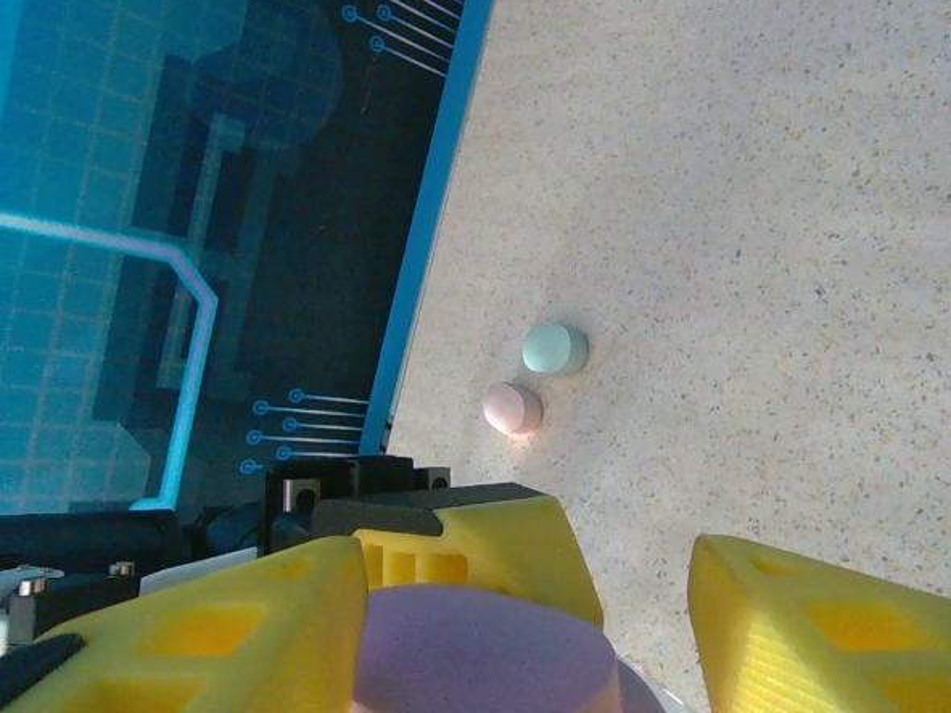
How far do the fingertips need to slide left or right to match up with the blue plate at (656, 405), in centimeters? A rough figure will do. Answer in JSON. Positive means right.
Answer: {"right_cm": null}
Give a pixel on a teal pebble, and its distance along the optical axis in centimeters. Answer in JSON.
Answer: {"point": [555, 348], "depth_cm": 51}
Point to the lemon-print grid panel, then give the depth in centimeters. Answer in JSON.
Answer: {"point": null, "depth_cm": null}
